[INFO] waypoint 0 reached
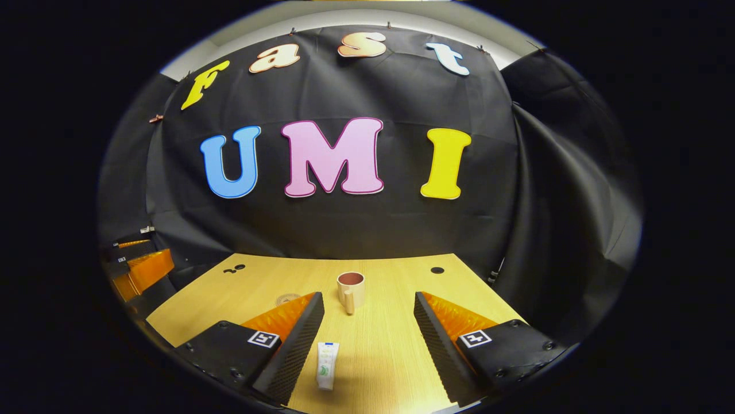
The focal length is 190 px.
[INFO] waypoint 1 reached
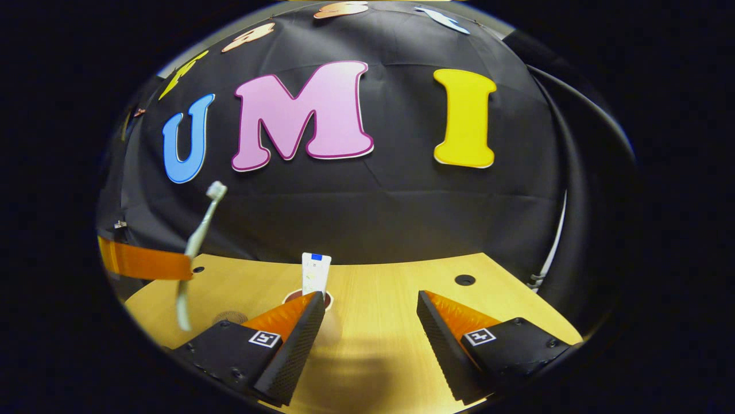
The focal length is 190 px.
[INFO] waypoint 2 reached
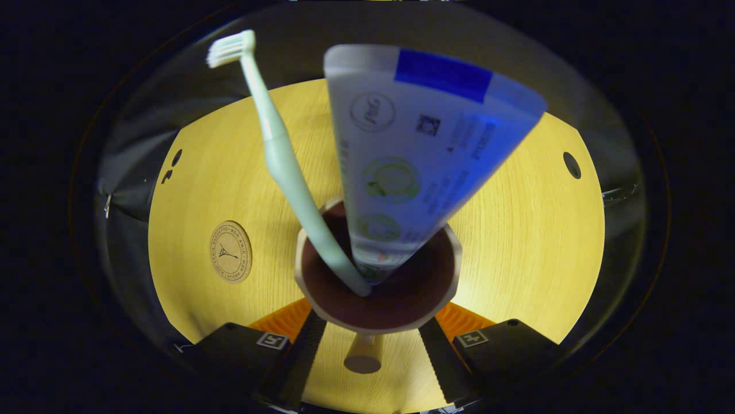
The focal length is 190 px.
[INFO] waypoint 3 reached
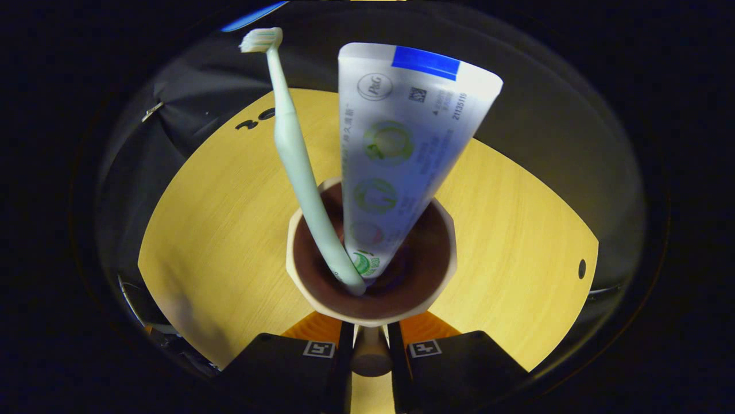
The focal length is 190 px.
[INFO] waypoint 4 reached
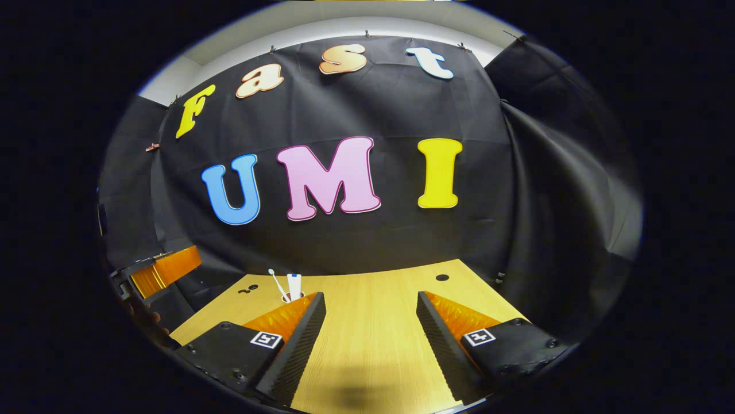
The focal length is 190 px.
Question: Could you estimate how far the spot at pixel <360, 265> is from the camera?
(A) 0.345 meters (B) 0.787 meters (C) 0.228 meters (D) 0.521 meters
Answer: B

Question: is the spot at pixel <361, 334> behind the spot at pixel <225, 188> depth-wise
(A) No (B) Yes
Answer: A

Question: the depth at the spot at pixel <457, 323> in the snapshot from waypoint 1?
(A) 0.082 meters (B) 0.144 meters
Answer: A

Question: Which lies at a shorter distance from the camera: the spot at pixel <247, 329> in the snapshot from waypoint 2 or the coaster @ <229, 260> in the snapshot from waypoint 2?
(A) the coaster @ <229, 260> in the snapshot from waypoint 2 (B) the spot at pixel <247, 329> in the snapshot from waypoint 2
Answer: B

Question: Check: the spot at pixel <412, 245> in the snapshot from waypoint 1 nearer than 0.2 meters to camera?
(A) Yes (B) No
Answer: B

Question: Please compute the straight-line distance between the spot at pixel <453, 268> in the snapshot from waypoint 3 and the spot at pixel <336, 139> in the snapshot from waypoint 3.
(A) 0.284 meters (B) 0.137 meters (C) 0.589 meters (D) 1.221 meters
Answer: A

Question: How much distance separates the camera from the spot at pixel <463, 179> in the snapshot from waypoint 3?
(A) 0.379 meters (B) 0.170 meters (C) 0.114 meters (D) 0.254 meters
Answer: D

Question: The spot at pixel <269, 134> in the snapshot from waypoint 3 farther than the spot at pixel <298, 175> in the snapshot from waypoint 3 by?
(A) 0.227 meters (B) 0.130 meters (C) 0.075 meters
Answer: A

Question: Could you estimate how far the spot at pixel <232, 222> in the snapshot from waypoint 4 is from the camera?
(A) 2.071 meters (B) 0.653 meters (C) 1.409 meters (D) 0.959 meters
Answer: B

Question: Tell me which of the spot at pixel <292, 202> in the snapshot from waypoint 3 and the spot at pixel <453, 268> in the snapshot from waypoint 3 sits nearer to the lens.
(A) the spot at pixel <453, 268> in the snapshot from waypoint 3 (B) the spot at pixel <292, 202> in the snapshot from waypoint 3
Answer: A

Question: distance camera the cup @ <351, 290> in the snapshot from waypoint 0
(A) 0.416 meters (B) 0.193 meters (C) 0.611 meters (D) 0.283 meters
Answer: A

